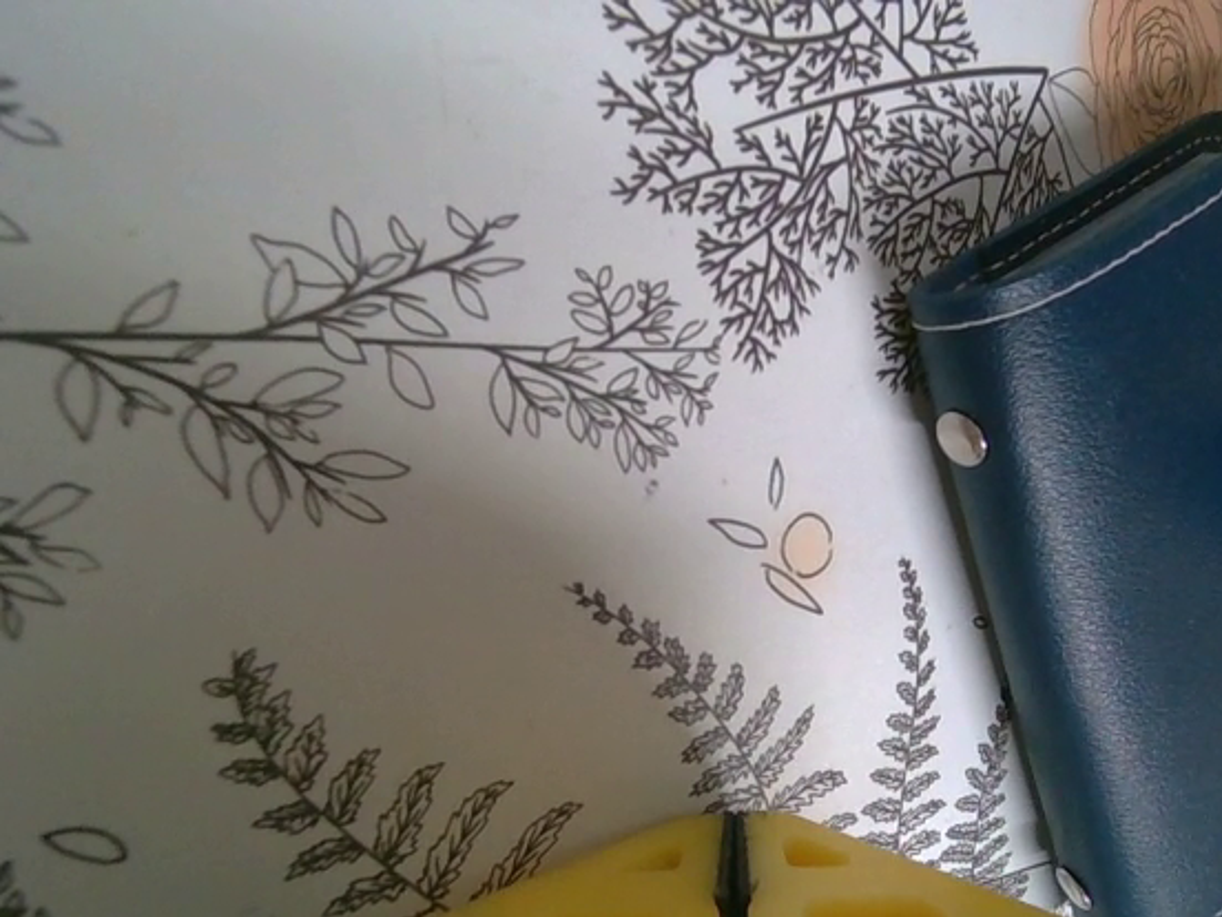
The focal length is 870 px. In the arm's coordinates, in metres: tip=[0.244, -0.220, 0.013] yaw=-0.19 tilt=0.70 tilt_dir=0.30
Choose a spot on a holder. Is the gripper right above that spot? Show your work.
Holder: at (1163, 554)
Going straight down, the gripper lands at: (725, 844)
Error right in the image ≈ 0.053 m
Error up in the image ≈ 0.028 m
Image right, in the arm's axes = (cos(yaw), sin(yaw)) = (cos(-0.19), sin(-0.19)) = (0.982, -0.189)
Image up, in the arm's axes = (-sin(yaw), cos(yaw)) = (0.189, 0.982)
Move = error right · image right + error up · image up = 0.053 · (0.982, -0.189) + 0.028 · (0.189, 0.982) = (0.057, 0.017) m
New position = tip + move = (0.244, -0.220) + (0.057, 0.017) = (0.301, -0.203) m
Distance to move = √(0.057² + 0.017²) = 0.059 m
Lined up (within 0.02 m)? 0.059 ≥ 0.02, so no
